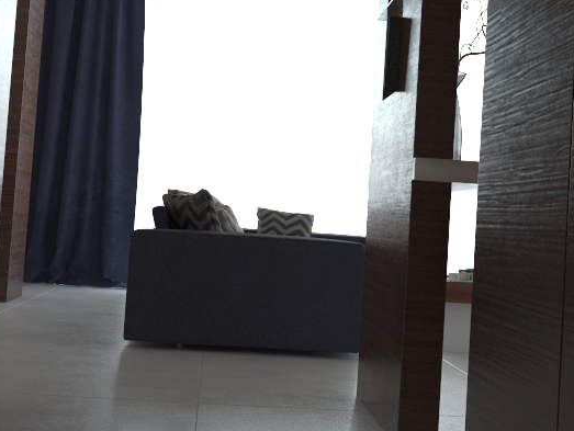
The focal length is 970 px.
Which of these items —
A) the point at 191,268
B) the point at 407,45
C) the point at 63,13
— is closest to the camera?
the point at 407,45

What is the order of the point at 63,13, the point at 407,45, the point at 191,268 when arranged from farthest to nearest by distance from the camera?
the point at 63,13, the point at 191,268, the point at 407,45

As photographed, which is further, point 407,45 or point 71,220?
point 71,220

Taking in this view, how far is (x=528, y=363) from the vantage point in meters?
1.56

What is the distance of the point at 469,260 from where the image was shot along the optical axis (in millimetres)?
7572

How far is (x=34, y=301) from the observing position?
231 inches

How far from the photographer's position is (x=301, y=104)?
7.52 metres

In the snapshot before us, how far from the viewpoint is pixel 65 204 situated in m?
7.26

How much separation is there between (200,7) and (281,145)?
124 cm

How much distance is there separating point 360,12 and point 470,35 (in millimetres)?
881

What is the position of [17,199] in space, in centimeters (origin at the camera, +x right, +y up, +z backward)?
(-160, 10, -575)

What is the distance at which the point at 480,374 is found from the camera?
6.00 feet

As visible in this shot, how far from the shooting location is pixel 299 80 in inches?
298

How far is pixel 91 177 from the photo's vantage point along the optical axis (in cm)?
732

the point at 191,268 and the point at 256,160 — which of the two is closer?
the point at 191,268

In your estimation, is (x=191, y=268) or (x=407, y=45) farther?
(x=191, y=268)

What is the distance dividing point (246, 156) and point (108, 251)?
1281 millimetres

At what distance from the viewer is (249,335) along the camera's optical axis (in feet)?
13.6

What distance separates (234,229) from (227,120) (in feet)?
10.1

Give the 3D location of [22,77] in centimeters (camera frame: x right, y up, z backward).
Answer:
(-156, 82, -569)

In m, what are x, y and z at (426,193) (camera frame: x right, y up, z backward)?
(0.37, 0.06, -2.58)

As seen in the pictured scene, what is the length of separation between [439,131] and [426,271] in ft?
1.23

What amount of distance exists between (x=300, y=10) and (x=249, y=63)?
1.97 ft
